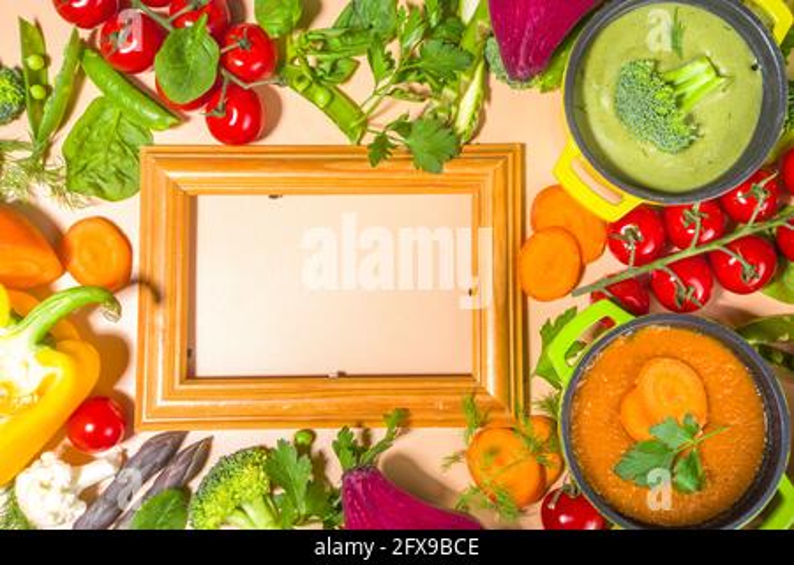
How far are the carrot slice at [505, 467] and the parsley sprig at [669, 456] from each other?
=> 83 mm
Guess how far the wooden picture frame is from the lens.
=> 574 mm
Length of the green pea pod at [60, 92]?
=> 61 mm
